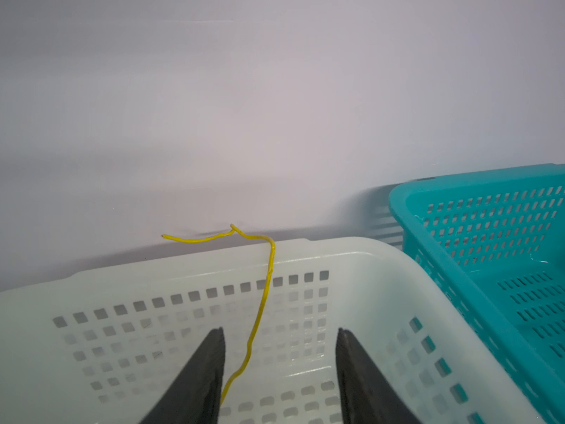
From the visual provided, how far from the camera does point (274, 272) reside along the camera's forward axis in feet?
0.51

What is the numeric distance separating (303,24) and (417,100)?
10.6cm

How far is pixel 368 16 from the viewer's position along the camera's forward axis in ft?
0.49

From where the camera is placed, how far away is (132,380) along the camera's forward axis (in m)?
0.17

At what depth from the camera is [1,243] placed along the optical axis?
19.3 centimetres

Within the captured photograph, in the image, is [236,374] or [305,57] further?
[236,374]

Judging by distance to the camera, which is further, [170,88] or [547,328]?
[547,328]

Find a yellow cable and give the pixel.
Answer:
(264,297)

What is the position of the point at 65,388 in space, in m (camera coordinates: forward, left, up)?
(0.161, 0.147, -0.112)

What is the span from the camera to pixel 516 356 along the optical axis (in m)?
0.11

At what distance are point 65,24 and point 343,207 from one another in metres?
0.23

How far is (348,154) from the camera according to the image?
0.677 ft

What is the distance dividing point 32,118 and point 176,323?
152 millimetres

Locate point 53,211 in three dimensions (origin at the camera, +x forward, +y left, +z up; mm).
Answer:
(186, 180, 0)

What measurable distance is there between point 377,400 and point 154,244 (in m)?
0.21

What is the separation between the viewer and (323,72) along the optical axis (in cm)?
16.4

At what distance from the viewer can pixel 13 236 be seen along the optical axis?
0.19m

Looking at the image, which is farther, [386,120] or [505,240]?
[505,240]
